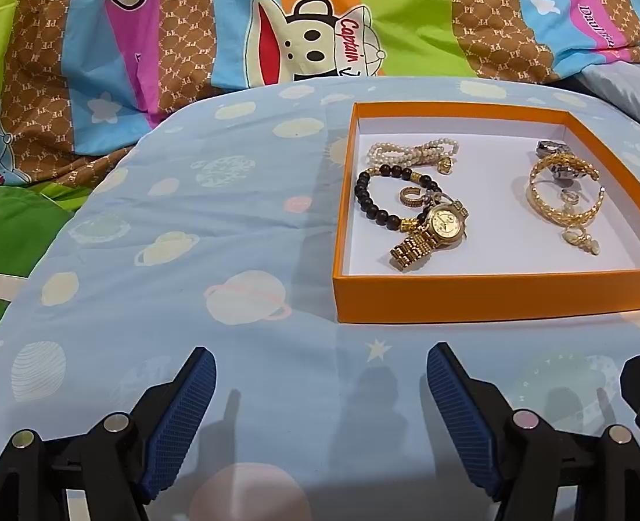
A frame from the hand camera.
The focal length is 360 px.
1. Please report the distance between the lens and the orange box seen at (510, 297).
approximately 14.1 centimeters
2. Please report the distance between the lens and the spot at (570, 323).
approximately 14.4 centimeters
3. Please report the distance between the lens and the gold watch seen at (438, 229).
approximately 19.0 centimeters
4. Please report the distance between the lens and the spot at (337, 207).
approximately 23.4 centimeters
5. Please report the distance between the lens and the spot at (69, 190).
approximately 47.2 centimeters
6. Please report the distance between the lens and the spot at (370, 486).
approximately 11.1 centimeters
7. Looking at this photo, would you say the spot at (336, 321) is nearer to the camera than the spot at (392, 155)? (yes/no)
yes
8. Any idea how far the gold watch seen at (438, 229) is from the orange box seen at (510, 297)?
approximately 6.2 centimeters
